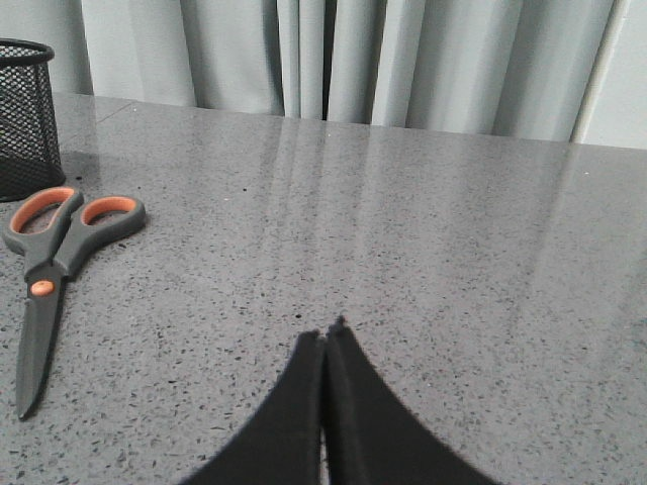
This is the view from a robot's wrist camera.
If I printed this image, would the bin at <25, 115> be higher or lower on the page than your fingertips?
higher

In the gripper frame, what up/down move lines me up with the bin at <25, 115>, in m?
0.025 m up

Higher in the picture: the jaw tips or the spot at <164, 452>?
the jaw tips

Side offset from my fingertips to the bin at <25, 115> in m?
0.205 m to the left

